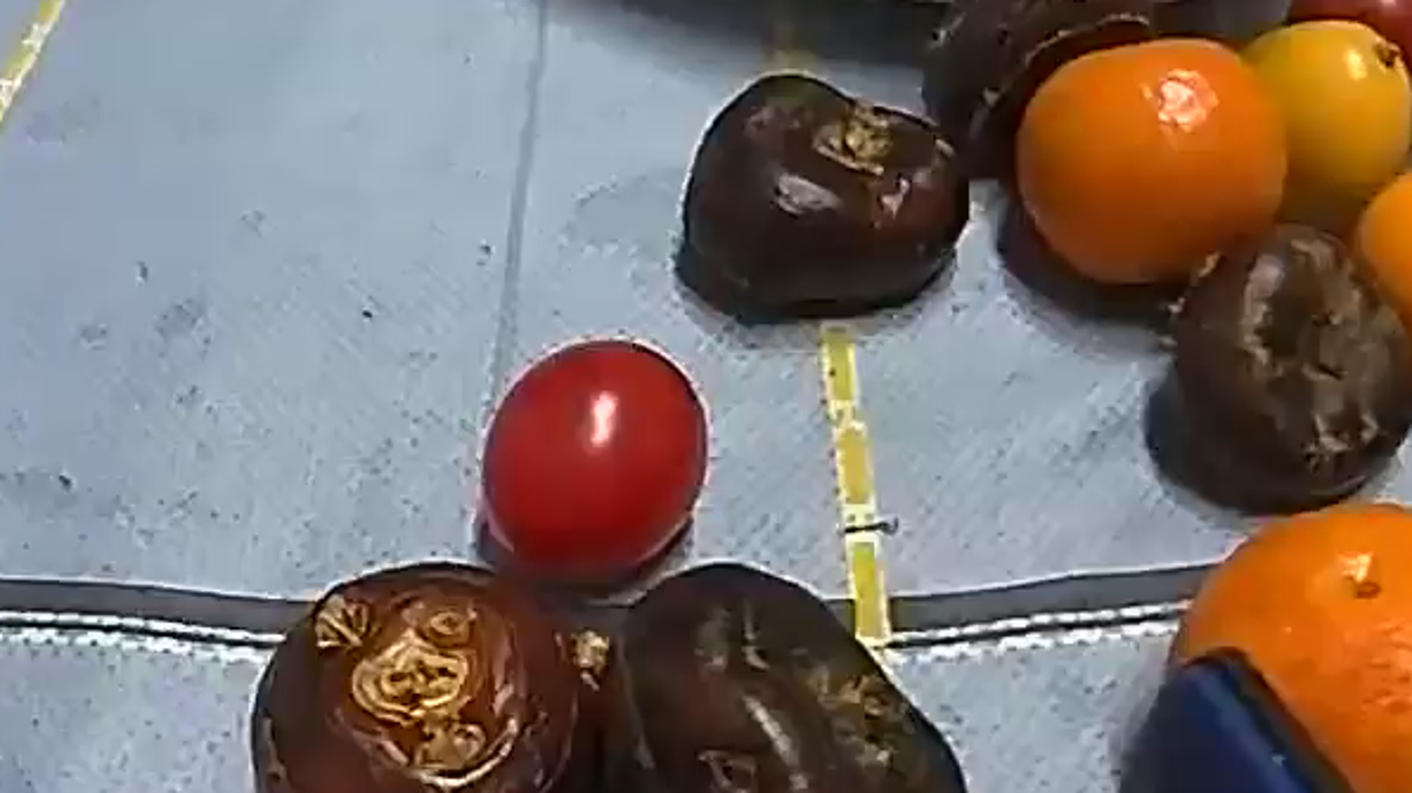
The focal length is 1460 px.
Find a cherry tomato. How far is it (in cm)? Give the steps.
Position in the image: (598, 460)
Opposite edges: (594, 339), (594, 595)
Apparent size = 595 - 339 = 256 px
True size: about 3.3 cm
Depth = focal length * true size / apparent size = 1460 * 3.3 / 256 = 18.8 cm
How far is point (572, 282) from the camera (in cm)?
23.4
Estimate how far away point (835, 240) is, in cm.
21.7
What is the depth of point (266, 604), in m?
0.189
